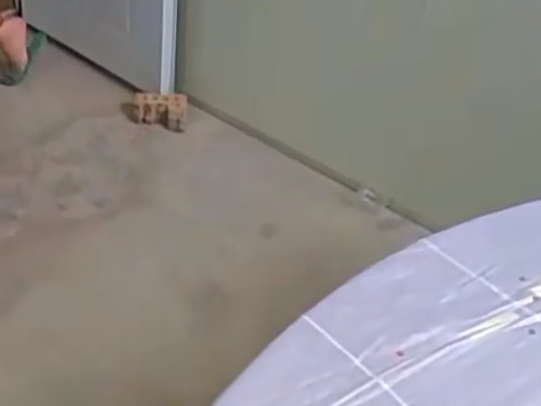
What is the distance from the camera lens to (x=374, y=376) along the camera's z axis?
633 mm

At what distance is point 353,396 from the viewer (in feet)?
2.005

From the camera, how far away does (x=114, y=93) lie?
2.873 metres

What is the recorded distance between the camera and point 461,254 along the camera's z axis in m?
0.775

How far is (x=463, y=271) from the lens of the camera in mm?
754

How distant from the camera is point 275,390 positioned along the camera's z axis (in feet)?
1.988

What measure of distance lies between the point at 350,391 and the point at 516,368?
0.488 ft

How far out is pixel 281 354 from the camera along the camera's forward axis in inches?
25.33

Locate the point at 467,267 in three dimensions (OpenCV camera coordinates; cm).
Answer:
(18.3, 6.5, 75.8)

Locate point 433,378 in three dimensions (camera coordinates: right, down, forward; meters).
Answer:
(0.132, 0.147, 0.641)

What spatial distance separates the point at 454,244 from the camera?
2.579 feet

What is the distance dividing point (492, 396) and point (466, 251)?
0.183 meters

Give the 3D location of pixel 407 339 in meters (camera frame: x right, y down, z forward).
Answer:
(0.116, 0.121, 0.674)

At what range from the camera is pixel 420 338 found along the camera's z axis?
675mm
